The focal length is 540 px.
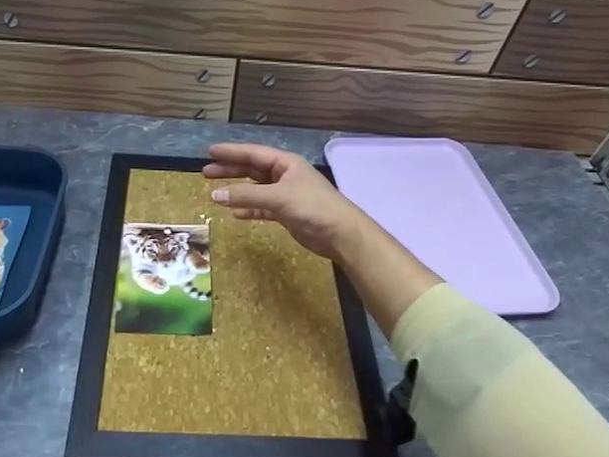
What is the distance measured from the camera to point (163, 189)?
26.65 inches

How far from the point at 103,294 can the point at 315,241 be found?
0.237m

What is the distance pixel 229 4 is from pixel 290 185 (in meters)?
0.316

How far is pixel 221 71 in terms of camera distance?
0.753 metres

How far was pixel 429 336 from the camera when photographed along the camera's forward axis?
0.418m

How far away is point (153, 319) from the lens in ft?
1.804

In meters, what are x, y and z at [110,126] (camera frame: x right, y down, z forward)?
(-0.280, -0.150, 0.753)

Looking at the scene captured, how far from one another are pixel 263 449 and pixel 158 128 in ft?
1.569

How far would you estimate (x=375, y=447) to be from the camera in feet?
1.723

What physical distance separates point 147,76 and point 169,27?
8.7 centimetres

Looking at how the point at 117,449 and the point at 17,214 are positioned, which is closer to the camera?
the point at 117,449

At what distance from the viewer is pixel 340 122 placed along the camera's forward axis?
2.785 ft

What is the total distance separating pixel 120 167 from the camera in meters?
0.678

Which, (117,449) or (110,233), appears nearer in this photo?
(117,449)

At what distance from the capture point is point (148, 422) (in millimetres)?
480

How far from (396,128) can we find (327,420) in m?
0.497

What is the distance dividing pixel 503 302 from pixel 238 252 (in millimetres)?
309

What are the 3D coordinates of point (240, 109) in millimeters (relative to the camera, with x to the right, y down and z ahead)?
(-96, -178, 808)

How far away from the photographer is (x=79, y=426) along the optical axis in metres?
0.458

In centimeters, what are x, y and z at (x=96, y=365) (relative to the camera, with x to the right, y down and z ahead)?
(-20.0, 13.4, 49.9)
